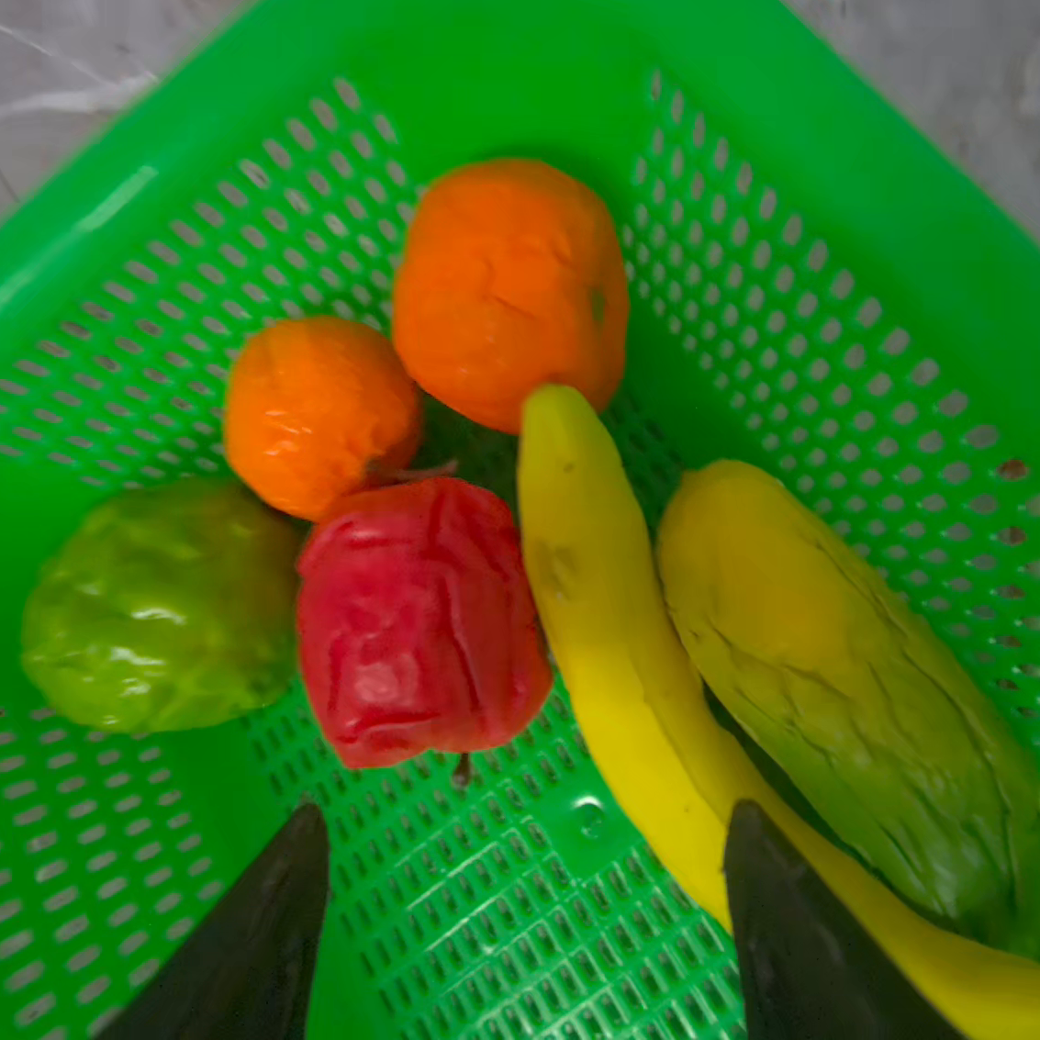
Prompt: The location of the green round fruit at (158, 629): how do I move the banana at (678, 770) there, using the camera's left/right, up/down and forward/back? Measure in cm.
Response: 12.7 cm left, 3.1 cm up and 0.2 cm forward

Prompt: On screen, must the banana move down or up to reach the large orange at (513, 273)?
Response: up

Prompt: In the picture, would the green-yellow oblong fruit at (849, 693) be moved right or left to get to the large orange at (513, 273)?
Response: left

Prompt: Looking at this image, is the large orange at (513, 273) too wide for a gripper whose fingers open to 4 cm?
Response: yes

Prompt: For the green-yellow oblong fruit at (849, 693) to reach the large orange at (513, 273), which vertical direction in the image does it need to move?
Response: up

